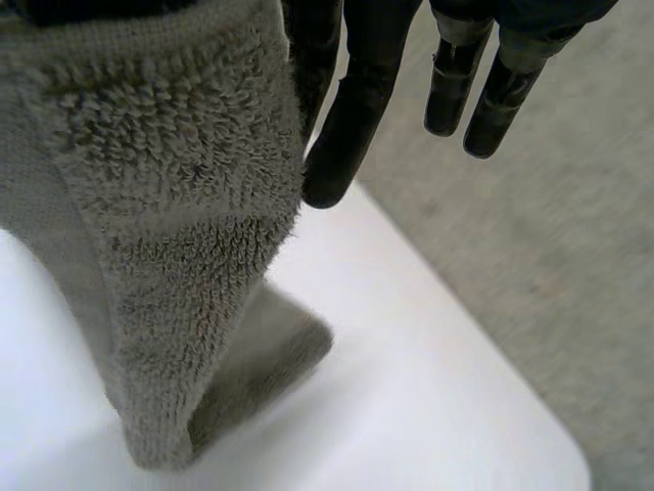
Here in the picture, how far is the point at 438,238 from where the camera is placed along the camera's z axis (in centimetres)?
69.2

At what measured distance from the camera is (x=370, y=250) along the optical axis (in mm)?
644

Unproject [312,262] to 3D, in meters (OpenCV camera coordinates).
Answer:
(-0.016, 0.028, 0.554)

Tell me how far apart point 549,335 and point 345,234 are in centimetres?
34.6

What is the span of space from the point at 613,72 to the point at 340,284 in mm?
461

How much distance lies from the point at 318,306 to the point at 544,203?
0.371m

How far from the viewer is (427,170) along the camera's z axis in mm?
690

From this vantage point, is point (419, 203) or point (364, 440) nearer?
point (364, 440)

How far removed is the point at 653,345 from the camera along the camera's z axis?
53.8cm

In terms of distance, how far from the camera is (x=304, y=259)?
0.548m

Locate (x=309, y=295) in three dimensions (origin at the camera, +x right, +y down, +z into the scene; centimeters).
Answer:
(-1.8, 6.7, 51.1)

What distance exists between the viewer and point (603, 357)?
572mm

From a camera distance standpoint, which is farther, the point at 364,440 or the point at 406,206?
the point at 406,206

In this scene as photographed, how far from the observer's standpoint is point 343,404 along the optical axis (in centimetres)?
44.2

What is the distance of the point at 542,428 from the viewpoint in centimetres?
58.3

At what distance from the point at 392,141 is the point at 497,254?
0.263m

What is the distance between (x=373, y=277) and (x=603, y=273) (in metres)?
0.322

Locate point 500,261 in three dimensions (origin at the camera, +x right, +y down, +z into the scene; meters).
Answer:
(0.281, 0.031, 0.639)

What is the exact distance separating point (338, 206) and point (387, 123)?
0.183 metres

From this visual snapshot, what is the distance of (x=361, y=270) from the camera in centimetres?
59.9

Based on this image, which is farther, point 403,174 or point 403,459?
point 403,174
